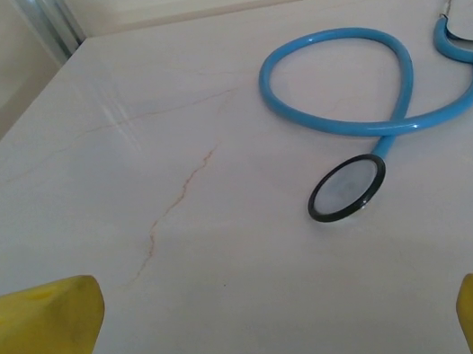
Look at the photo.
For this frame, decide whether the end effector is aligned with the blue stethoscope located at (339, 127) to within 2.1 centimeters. no
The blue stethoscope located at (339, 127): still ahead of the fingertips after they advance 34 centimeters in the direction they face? no
